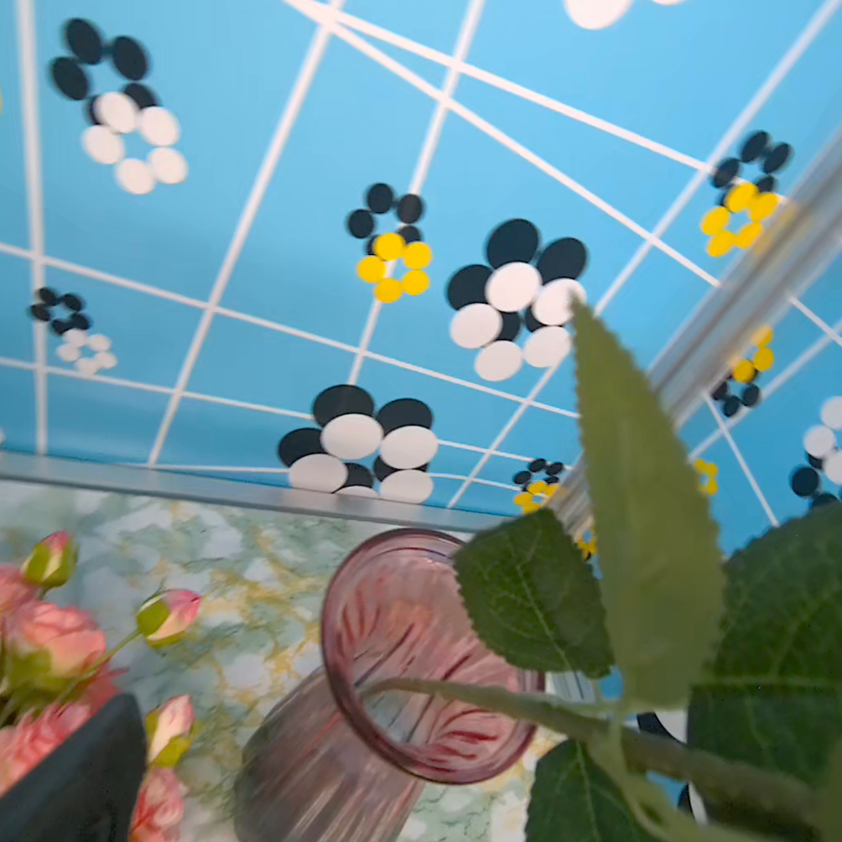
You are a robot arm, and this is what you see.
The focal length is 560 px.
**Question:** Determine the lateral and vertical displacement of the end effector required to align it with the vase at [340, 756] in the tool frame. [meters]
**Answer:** 0.030 m to the left / 0.161 m down

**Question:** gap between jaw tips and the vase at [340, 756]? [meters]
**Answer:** Approx. 0.191 m

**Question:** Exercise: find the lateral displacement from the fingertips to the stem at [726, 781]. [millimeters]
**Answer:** 39 mm to the right

